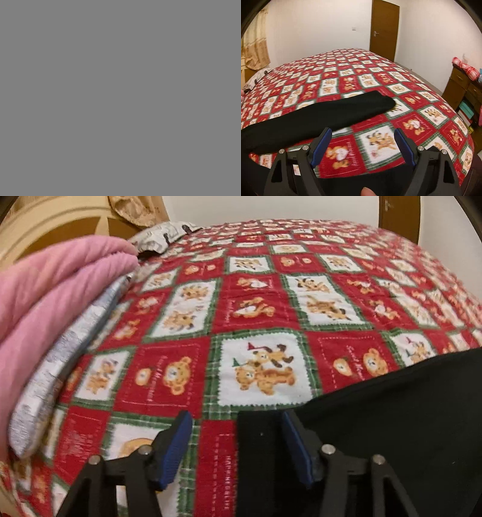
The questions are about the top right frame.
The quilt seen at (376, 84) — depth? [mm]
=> 413mm.
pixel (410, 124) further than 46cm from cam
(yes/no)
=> No.
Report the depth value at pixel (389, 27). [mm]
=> 1837mm.
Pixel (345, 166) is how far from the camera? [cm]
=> 14.7cm.
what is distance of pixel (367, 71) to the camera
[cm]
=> 53.4cm.
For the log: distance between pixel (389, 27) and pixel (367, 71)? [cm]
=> 242.1cm.
